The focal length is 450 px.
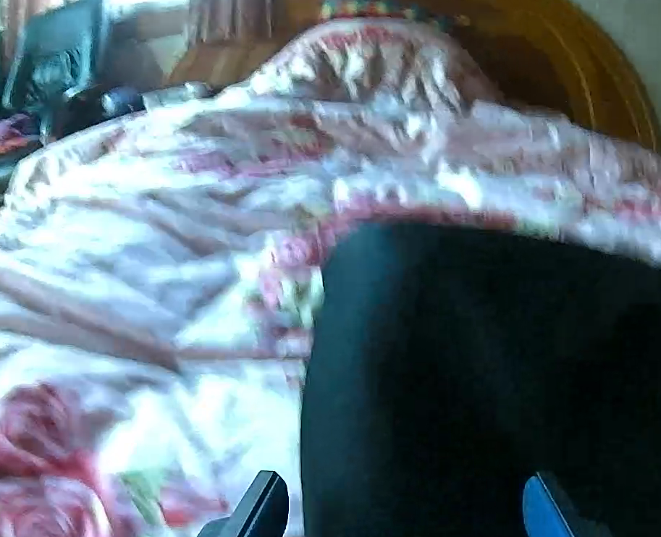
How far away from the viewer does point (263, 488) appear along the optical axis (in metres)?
0.093

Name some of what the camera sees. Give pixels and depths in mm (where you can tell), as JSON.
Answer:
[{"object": "black pants", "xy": [560, 431]}, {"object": "floral bedspread", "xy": [88, 301], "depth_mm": 280}]

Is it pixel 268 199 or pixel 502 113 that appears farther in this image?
pixel 502 113

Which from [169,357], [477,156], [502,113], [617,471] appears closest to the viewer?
[617,471]

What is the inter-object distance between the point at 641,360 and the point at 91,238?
0.400 metres

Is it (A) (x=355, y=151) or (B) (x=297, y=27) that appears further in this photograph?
(B) (x=297, y=27)

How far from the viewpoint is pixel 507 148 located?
0.671 meters

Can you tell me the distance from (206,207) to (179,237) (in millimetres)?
51

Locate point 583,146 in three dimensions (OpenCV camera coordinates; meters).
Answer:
(0.421, -0.232, 0.665)

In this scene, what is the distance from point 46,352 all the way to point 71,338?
2.3cm

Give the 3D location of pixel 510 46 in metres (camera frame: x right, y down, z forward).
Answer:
(0.687, -0.963, 1.586)

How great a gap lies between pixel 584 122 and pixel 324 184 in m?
1.713

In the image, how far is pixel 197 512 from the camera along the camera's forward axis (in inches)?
6.30

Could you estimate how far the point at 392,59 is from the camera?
4.250 ft

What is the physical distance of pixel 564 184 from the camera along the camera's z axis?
1.856 feet

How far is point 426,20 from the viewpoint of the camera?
1.472 metres

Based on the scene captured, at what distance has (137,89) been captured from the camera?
181.5cm

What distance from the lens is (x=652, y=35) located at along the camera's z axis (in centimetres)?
146.0
